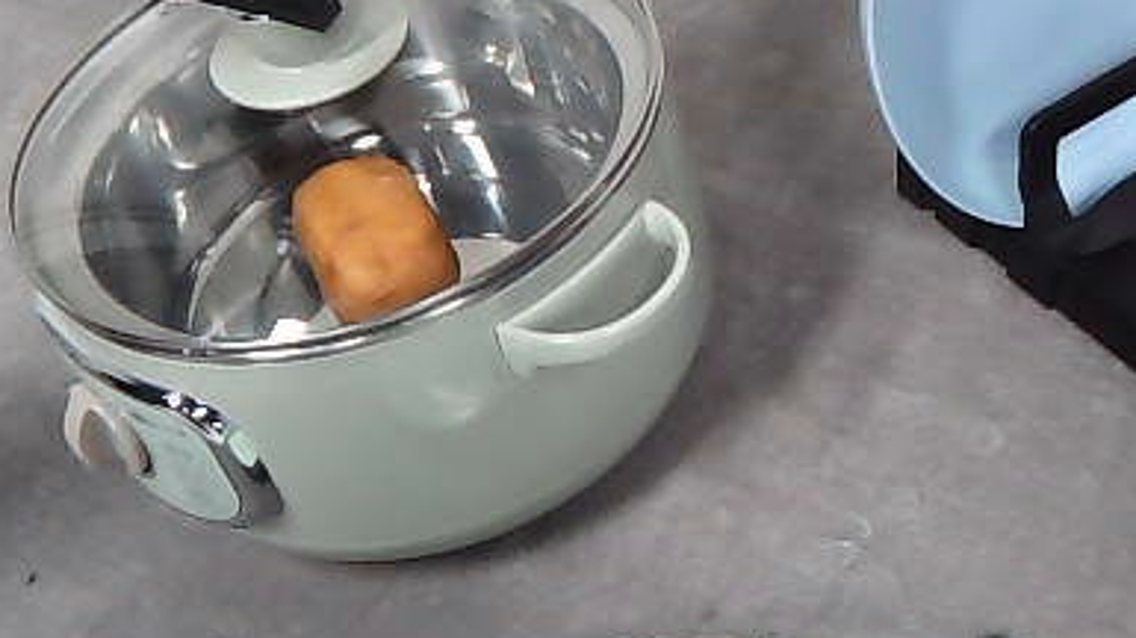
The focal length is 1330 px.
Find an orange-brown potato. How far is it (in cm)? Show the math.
Position in the image: (379, 249)
Edge pixels: (310, 261), (428, 206)
Size in pixels = √((428 - 310)² + (261 - 206)²) = 130 px
Physical size ≈ 4.9 cm
Distance = focal length × physical size / size in pixels = 1330 × 4.9 / 130 = 50.1 cm
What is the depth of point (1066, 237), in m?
0.526
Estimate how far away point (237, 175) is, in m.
0.544
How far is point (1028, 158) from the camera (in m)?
0.508
